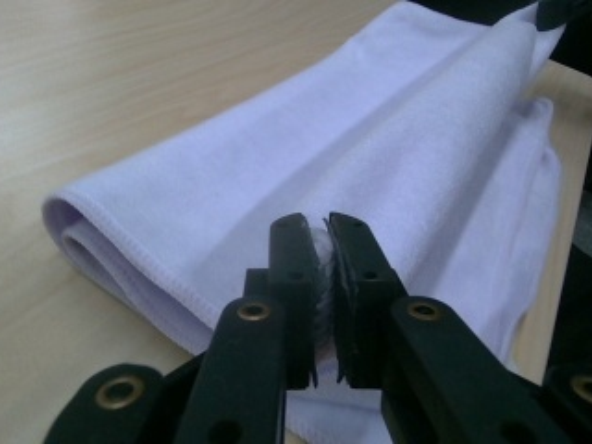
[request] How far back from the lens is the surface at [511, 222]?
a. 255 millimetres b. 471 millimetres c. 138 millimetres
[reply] a
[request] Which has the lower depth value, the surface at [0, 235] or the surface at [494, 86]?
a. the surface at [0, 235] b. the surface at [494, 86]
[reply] a
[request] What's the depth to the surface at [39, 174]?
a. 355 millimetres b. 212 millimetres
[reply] b
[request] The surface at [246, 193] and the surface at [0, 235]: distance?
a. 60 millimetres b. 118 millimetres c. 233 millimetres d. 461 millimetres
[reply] b
